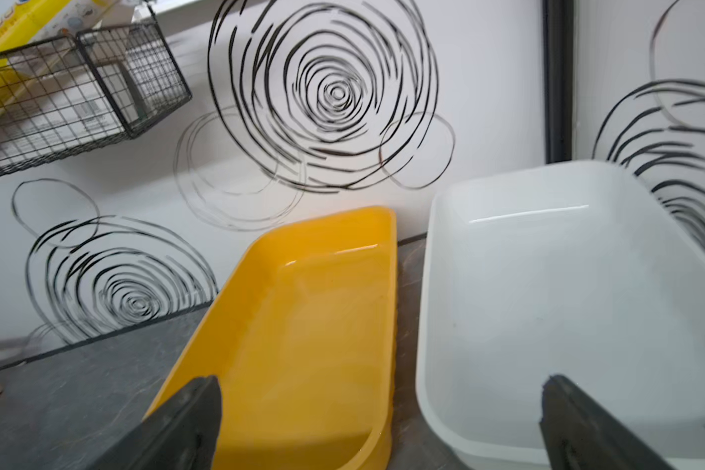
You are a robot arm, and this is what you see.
1. Is the fingertip distance to the yellow bin at pixel (294,337) shorter than 70 centimetres? Answer yes or no.
Yes.
